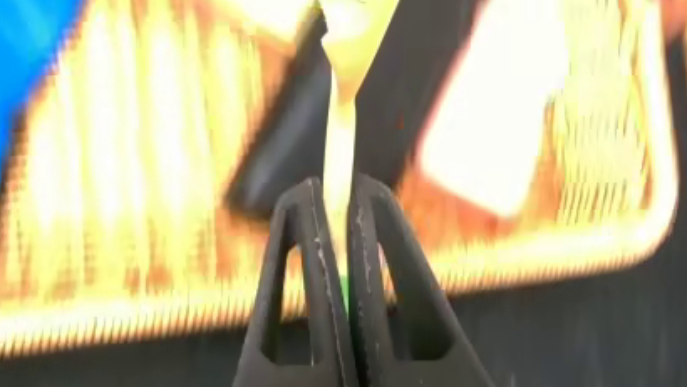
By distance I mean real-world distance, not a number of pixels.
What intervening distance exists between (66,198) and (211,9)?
111 mm

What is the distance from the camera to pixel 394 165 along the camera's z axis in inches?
9.52

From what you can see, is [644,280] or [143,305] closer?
[143,305]

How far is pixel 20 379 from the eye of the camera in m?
0.22

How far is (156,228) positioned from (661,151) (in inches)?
8.66

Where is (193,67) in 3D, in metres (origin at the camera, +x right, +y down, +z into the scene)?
(-0.071, -0.059, 0.250)

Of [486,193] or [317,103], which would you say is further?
[486,193]

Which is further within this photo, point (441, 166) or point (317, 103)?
point (441, 166)

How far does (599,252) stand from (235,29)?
7.35 inches

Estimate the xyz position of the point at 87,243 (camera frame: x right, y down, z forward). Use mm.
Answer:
(-112, 22, 226)

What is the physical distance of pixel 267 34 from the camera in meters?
0.25

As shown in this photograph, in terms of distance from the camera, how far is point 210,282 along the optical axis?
0.786 ft

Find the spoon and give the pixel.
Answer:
(352,66)

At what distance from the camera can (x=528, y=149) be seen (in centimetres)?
26.6

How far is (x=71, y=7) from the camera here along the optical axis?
0.749 feet

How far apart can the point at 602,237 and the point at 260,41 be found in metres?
0.17

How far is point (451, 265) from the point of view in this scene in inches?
8.16

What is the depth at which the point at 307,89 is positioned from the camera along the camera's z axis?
0.739ft
